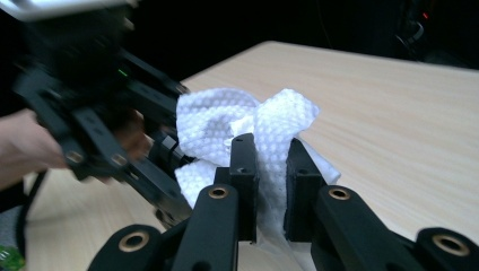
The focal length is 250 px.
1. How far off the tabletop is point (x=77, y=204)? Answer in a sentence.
It's 0 mm up.
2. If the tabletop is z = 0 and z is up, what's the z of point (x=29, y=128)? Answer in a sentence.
Its height is 136 mm.
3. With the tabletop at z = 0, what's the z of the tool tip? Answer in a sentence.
I'd estimate 137 mm.
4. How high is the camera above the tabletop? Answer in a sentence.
The camera is at 210 mm.
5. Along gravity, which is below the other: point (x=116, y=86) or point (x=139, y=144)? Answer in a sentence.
It's point (x=139, y=144).
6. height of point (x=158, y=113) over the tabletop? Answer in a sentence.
Its height is 130 mm.
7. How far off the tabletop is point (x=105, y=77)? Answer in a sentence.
It's 162 mm up.
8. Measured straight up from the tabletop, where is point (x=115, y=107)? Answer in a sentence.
It's 141 mm up.
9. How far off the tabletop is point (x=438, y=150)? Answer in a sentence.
It's 0 mm up.
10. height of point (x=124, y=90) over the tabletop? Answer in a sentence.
Its height is 149 mm.
